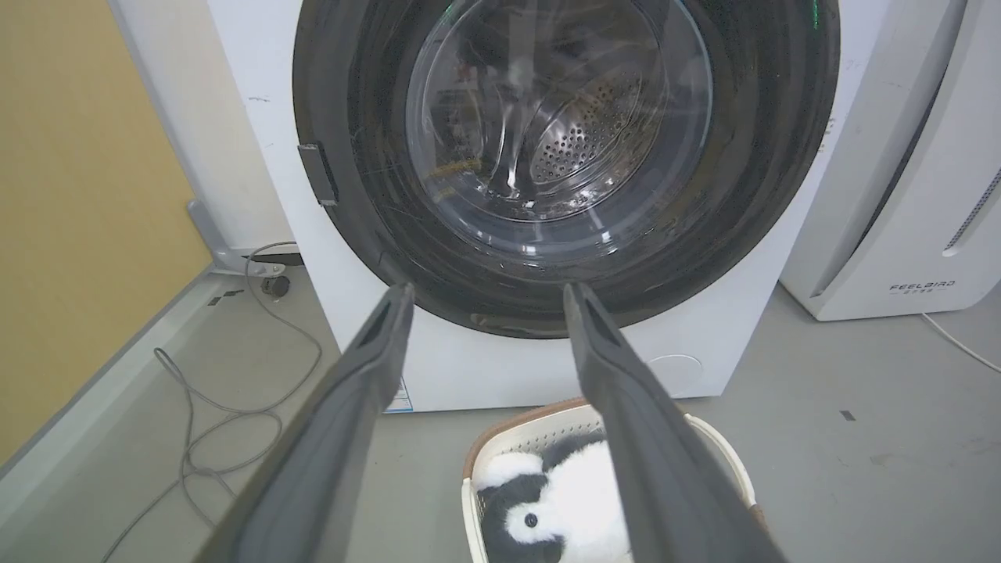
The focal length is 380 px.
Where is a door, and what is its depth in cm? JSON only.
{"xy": [360, 157], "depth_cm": 37.0}
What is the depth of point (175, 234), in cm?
89.1
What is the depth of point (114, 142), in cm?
74.4
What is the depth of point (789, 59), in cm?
31.0
